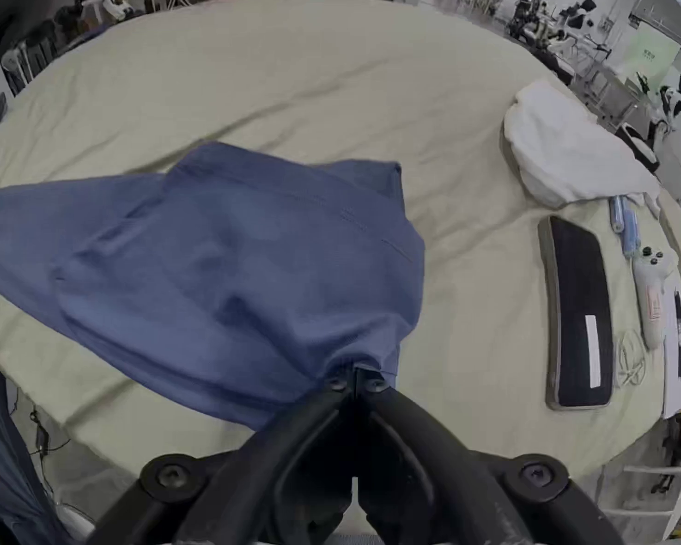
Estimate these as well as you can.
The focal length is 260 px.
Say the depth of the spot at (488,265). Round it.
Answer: Approximately 16 cm
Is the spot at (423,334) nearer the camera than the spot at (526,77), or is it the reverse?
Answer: The spot at (423,334)
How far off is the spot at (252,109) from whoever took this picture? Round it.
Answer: Approximately 22 cm
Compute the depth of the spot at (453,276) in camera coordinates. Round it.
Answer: Approximately 16 cm
